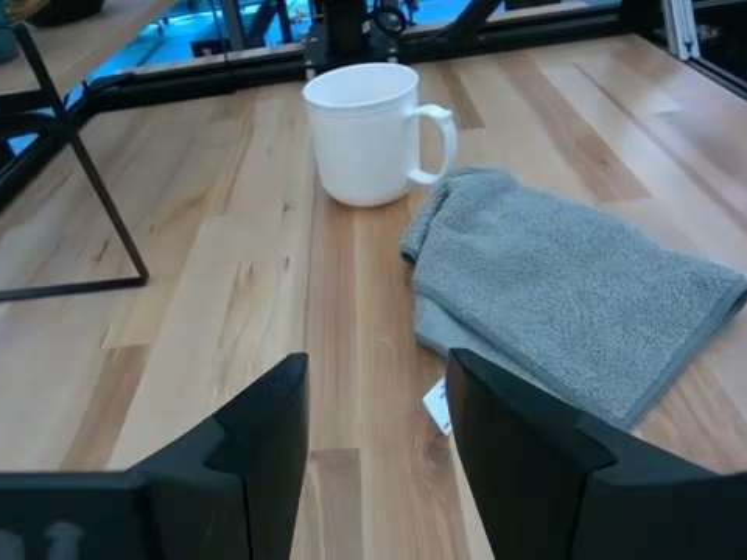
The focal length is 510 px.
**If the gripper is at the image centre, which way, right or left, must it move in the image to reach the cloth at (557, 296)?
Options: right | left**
right

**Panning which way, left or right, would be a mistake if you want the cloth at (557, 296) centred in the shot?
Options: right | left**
left

